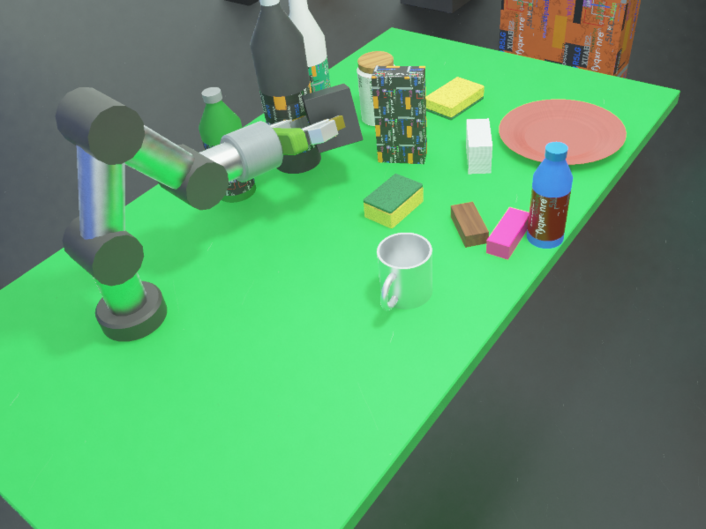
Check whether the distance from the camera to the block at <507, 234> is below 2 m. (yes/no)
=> yes
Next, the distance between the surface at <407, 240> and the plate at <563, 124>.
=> I get 0.487 m.
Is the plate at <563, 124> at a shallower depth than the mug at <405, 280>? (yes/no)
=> no
